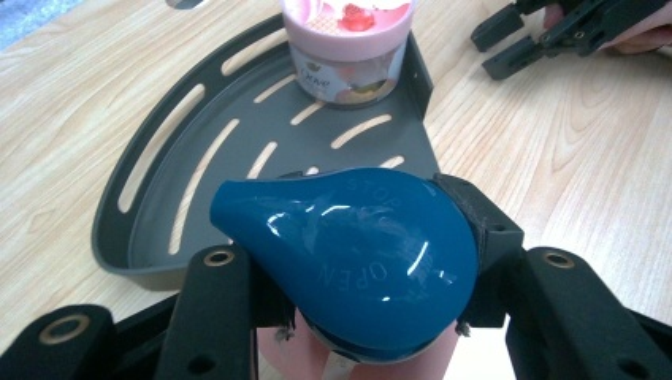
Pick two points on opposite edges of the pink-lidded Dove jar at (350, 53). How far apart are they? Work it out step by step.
Real size ≈ 8.2 cm
Edge pixels: (292, 53), (403, 53)
Size in the image = 403 - 292 = 111 px
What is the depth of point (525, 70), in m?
0.304
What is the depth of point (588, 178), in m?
0.252
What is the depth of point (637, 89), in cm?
29.1
